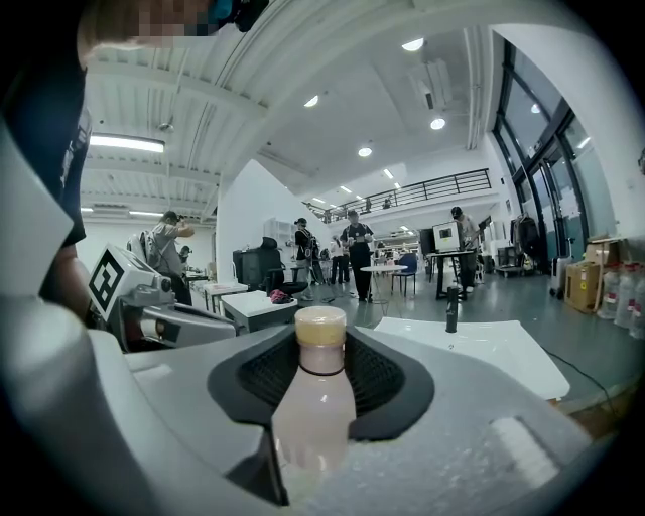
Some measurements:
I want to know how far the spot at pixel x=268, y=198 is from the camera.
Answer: 357.4cm
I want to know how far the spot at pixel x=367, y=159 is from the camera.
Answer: 602.9cm
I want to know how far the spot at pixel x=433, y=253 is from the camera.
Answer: 225.2cm
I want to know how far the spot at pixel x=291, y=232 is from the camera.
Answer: 413.2cm
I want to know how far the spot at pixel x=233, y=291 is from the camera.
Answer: 169.2cm
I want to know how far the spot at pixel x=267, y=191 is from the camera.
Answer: 355.2cm
